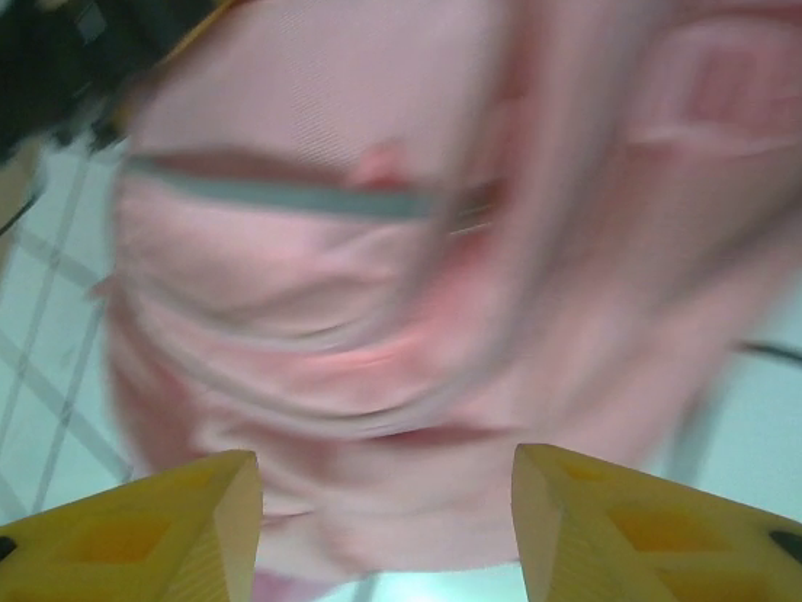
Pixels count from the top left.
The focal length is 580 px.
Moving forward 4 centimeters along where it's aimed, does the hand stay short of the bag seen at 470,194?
Yes
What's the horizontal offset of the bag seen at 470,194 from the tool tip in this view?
Right by 1.1 inches
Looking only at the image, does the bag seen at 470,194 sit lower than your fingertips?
No
